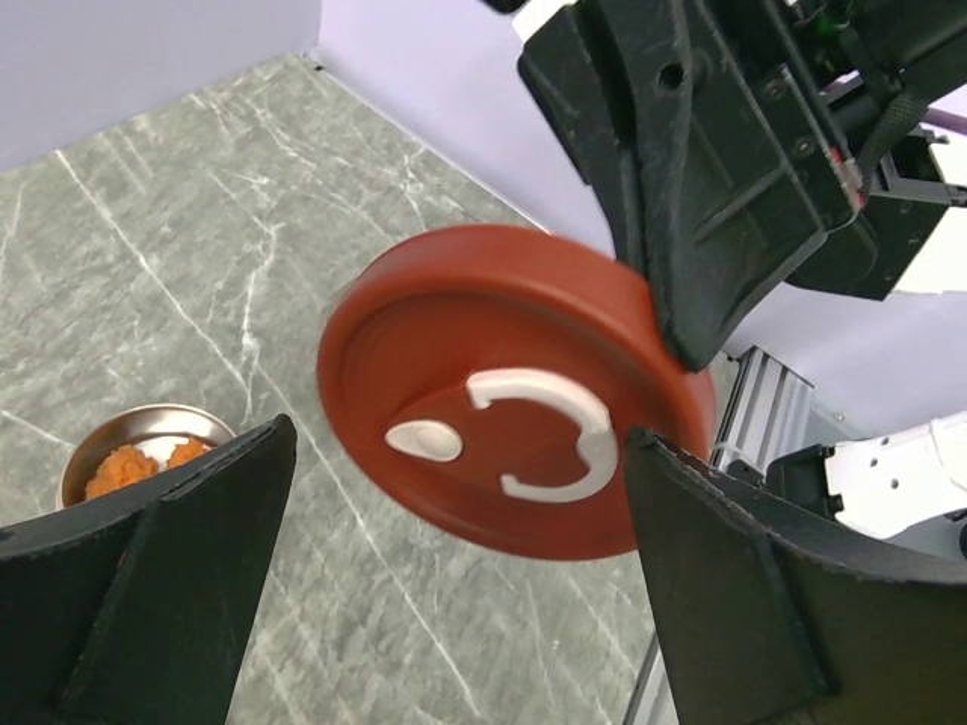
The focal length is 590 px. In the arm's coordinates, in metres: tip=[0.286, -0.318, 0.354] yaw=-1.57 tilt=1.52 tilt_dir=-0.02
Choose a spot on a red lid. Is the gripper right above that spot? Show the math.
Red lid: pixel (494, 358)
Where the gripper would land: (311, 665)
Offset right in the picture ≈ 0.004 m
Offset up in the picture ≈ 0.016 m
Picture right, in the arm's axes = (cos(yaw), sin(yaw)) = (cos(-1.57), sin(-1.57)) = (0.001, -1.000)
Picture up, in the arm's axes = (-sin(yaw), cos(yaw)) = (1.000, 0.001)
Move = offset right · picture right + offset up · picture up = 0.004 · (0.001, -1.000) + 0.016 · (1.000, 0.001) = (0.016, -0.004) m
New position = tip + move = (0.286, -0.318) + (0.016, -0.004) = (0.302, -0.322) m
Distance to move = √(0.016² + (-0.004)²) = 0.016 m
Lined up (within 0.02 m)? 0.016 < 0.02, so yes
